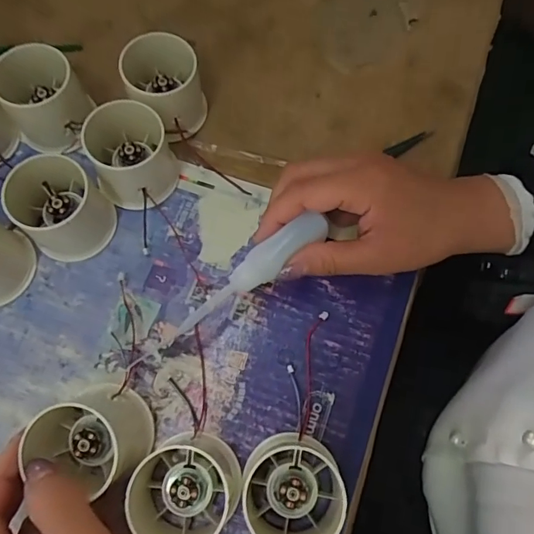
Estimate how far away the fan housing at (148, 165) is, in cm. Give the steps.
Edges: (113, 100), (157, 204)
Physical span ≈ 7.6 cm
Apparent span = √((157 − 113)² + (204 − 100)²) = 113 px
Focal length ≈ 470 px
Distance = focal length × physical span ÷ apparent span = 470 × 7.6 ÷ 113 = 31.6 cm
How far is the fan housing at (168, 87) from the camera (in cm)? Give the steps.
Edges: (141, 34), (179, 140)
Physical span ≈ 8.0 cm
Apparent span = √((179 − 141)² + (140 − 34)²) = 113 px
Distance = focal length × physical span ÷ apparent span = 470 × 8.0 ÷ 113 = 33.3 cm
